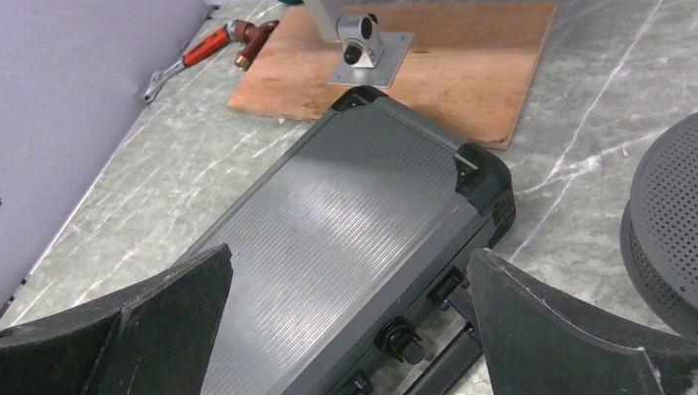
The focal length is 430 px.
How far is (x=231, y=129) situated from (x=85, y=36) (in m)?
0.332

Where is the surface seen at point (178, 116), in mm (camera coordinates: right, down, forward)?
(-293, -139, 745)

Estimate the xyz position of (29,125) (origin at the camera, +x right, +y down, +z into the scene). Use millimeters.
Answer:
(-516, -117, 704)

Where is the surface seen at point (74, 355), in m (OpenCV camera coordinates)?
(-0.046, 0.026, 0.072)

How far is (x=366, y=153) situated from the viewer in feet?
1.324

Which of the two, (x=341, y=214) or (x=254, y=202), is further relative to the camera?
(x=254, y=202)

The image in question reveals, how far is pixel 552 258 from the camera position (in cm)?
38.5

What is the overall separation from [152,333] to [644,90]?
50.3 centimetres

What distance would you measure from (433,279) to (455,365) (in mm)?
76

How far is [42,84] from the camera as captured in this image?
70.9cm

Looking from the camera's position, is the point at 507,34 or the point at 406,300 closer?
the point at 406,300

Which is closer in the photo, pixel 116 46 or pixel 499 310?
pixel 499 310

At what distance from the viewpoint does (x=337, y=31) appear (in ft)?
1.817

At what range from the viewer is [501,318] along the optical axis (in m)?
0.113

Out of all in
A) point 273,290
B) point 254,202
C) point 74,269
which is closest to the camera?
point 273,290

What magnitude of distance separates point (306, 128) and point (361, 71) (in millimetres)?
110

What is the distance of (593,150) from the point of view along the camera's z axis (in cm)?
41.9

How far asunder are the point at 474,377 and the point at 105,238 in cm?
57.2

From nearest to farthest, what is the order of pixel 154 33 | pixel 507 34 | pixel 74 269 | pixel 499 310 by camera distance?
pixel 499 310 < pixel 507 34 < pixel 74 269 < pixel 154 33

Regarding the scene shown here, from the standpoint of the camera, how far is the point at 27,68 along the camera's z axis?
68.7cm

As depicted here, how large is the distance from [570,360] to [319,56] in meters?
0.630

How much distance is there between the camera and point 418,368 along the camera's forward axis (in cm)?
38.4

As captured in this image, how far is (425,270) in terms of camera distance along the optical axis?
0.337m
